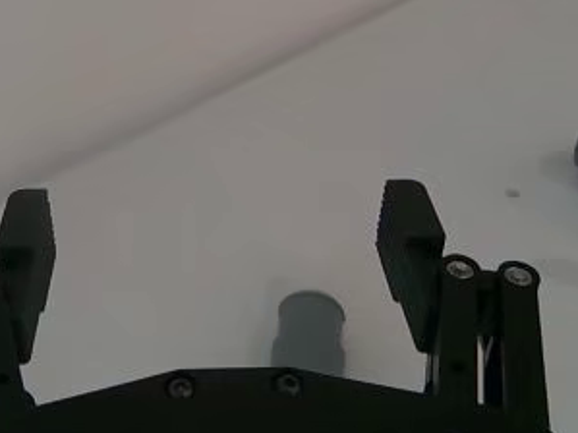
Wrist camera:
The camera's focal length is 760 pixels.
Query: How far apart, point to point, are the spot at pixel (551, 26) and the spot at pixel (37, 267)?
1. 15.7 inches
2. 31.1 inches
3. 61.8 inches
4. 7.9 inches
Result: 1. 15.7 inches
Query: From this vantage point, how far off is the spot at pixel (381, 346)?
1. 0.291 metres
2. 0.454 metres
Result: 1. 0.291 metres
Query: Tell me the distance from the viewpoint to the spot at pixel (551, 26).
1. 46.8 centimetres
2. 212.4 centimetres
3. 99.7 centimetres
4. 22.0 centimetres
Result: 1. 46.8 centimetres
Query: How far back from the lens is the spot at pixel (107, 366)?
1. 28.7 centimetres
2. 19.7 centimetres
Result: 1. 28.7 centimetres
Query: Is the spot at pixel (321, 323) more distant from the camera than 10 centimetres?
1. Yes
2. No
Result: 1. Yes
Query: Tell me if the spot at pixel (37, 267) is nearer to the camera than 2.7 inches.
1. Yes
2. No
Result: 2. No
